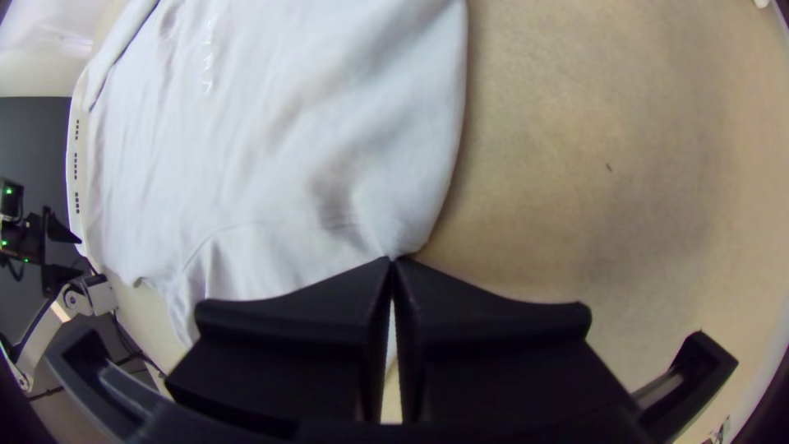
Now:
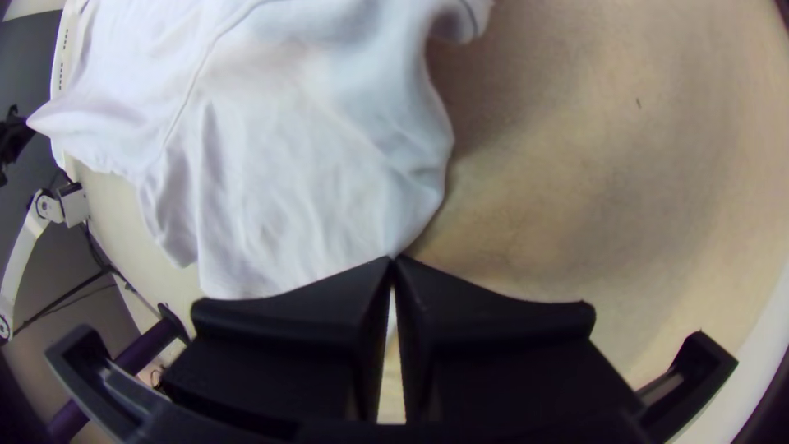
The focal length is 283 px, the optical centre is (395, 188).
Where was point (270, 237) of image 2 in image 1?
hidden
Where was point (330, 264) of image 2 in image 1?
hidden
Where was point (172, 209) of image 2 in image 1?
hidden
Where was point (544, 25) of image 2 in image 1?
[506, 124]
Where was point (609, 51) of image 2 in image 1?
[571, 129]
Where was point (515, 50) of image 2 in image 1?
[483, 157]
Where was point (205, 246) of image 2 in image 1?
hidden
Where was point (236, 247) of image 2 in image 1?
hidden
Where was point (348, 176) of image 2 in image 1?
hidden
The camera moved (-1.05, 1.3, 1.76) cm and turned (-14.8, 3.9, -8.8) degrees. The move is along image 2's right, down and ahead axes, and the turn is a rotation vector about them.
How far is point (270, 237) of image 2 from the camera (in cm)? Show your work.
Same point in image 1: hidden, so can't triangulate
Estimated depth ≈ 12.5 cm
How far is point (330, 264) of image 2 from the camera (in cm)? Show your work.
Same point in image 1: hidden, so can't triangulate
Estimated depth ≈ 11.8 cm
